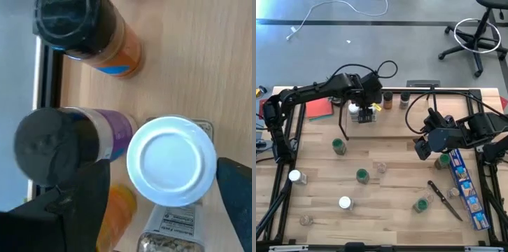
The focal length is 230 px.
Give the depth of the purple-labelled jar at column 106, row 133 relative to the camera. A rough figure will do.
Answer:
around 0.15 m
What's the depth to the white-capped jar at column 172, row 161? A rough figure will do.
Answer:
around 0.11 m
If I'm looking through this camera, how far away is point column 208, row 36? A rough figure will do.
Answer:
around 0.20 m
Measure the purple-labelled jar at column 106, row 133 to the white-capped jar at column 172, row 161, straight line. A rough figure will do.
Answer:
around 0.06 m
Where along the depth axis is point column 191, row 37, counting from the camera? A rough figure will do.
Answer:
around 0.21 m
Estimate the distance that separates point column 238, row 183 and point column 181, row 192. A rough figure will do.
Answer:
around 0.03 m
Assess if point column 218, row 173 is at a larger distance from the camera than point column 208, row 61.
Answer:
no
